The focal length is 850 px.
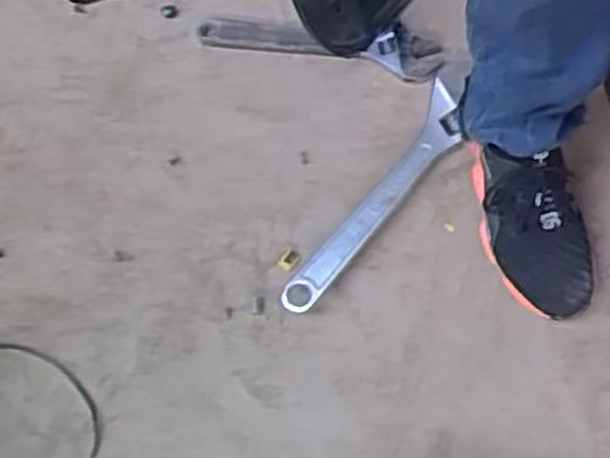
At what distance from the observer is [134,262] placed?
36.58 inches

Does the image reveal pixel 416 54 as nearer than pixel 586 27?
No

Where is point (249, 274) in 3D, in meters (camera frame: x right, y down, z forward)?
(-0.056, 0.049, 0.913)

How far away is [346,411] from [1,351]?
0.353m

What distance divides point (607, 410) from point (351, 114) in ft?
1.386

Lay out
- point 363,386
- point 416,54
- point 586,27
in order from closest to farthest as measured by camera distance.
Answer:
point 586,27, point 363,386, point 416,54

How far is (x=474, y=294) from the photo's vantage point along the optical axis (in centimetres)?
87.0

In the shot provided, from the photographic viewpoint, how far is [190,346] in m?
0.894

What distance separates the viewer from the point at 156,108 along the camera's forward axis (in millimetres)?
988

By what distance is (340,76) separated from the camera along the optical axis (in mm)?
970

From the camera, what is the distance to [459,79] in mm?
918

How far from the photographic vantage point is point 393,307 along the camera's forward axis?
88.1 cm

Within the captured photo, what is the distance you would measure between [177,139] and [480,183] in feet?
1.107

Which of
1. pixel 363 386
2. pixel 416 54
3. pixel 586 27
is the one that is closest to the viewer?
pixel 586 27

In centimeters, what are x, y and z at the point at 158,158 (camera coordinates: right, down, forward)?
(-15.5, -7.6, 96.2)

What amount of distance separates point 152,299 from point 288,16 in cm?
35.4

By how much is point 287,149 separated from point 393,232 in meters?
0.153

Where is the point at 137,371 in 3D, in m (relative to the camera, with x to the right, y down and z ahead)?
(-0.166, 0.145, 0.894)

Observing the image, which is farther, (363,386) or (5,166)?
(5,166)

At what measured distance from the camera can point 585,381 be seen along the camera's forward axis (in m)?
0.816

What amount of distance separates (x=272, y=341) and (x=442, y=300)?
0.180 m

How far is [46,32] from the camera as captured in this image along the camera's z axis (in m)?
1.020

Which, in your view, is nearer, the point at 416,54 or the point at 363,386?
the point at 363,386
